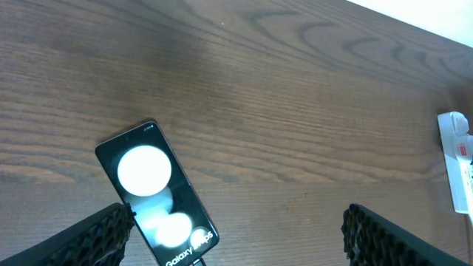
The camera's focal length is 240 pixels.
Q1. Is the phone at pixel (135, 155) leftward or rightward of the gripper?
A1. left

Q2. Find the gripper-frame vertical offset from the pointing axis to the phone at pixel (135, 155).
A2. 2.6 in down

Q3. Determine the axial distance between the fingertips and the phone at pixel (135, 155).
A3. about 6.1 in

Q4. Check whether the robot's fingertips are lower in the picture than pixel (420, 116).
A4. yes

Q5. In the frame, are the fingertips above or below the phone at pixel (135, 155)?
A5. below

